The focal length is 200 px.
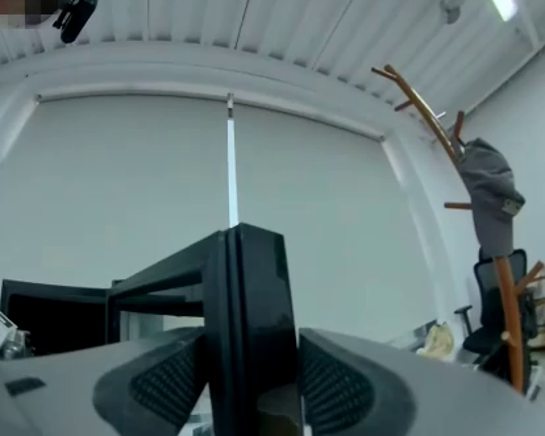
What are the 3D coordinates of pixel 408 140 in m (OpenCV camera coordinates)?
(1.594, -0.910, 2.031)

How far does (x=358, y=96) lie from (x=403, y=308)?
6.698 feet

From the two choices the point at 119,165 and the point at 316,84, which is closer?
the point at 119,165

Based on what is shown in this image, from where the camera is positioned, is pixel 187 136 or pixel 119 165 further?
pixel 187 136

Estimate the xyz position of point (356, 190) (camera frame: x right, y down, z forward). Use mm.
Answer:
(691, -230, 1589)

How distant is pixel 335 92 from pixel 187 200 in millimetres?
1733

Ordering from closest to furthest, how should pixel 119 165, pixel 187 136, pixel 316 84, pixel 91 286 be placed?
pixel 91 286, pixel 119 165, pixel 187 136, pixel 316 84

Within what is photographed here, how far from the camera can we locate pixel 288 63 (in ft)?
5.138

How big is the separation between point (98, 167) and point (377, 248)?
6.487 ft

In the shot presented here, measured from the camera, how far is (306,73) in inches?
64.24

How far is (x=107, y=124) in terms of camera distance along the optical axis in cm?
105.4

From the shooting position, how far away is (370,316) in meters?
1.166

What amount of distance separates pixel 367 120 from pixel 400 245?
1.329 m

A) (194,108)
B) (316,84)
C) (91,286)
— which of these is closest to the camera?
(91,286)

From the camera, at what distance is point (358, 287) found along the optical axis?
1220mm

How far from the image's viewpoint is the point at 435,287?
1.473 m

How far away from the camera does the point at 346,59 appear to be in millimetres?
1575

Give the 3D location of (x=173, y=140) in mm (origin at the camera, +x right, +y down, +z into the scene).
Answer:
(-652, -527, 1182)

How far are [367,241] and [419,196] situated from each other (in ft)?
2.905

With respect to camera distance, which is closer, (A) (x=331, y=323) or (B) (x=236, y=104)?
(A) (x=331, y=323)

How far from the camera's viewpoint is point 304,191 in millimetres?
1377

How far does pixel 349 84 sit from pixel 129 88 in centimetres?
205.0

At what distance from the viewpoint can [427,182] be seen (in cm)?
176.3
